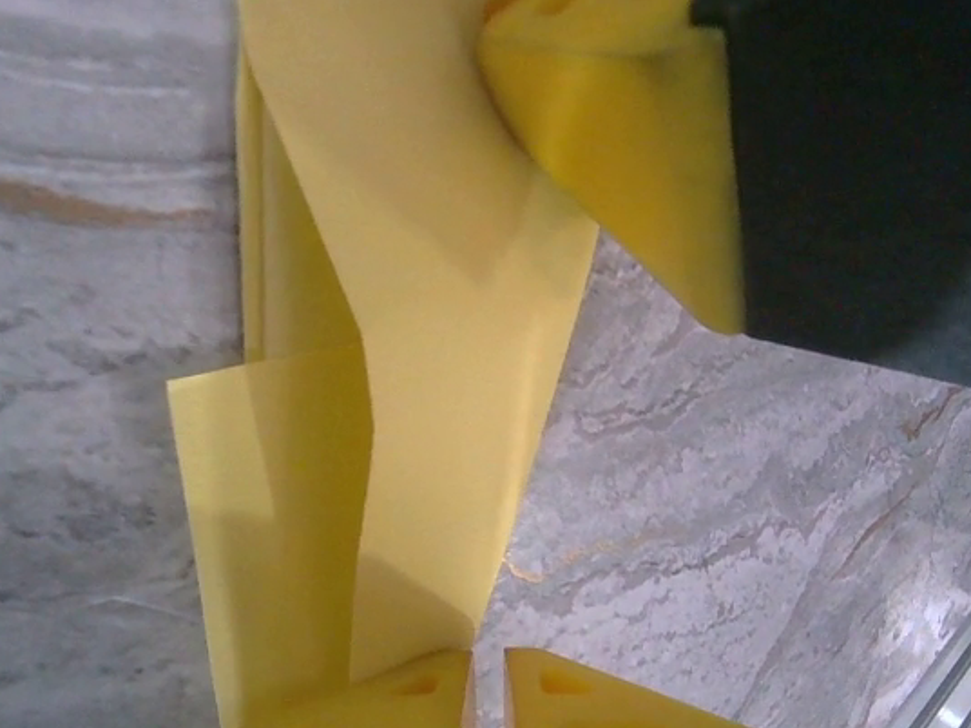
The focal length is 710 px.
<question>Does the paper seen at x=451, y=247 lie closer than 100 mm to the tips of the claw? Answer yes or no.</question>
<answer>Yes</answer>
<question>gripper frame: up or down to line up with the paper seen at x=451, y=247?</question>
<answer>Up</answer>
